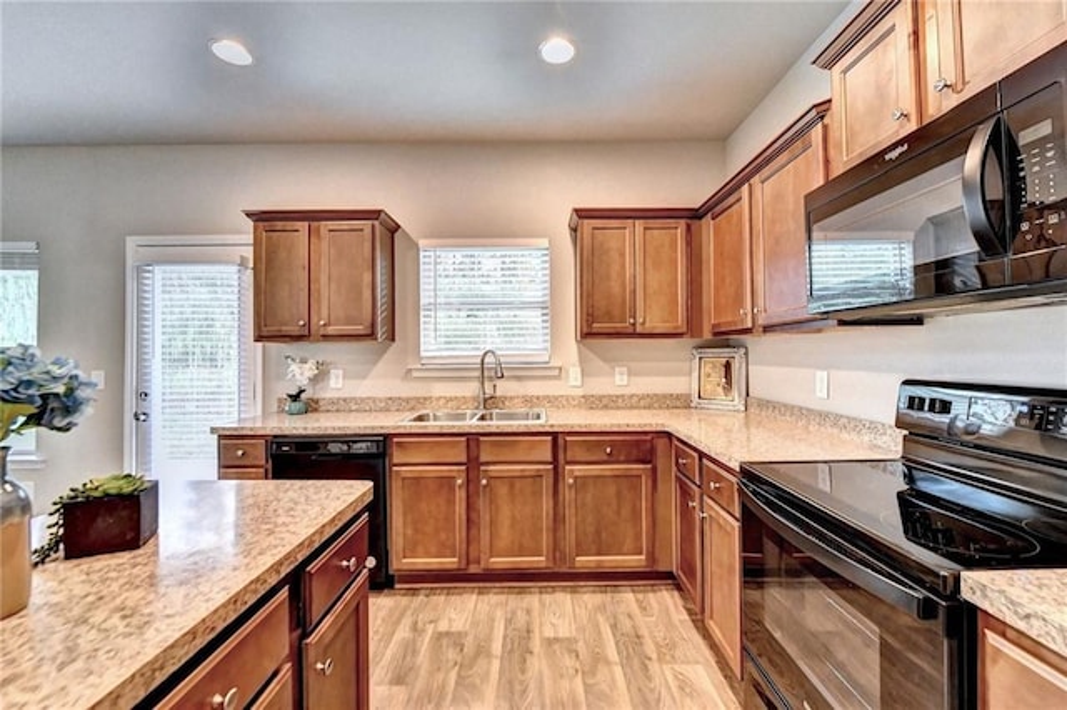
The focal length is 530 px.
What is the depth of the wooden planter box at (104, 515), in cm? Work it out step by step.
Edge pixels: (62, 527), (158, 512)
True size ≈ 18.5 cm
Size in pixels = √((158 - 62)² + (527 - 512)²) = 97 px
Distance from the camera = focal length × true size / size in pixels = 530 × 18.5 / 97 = 101.1 cm
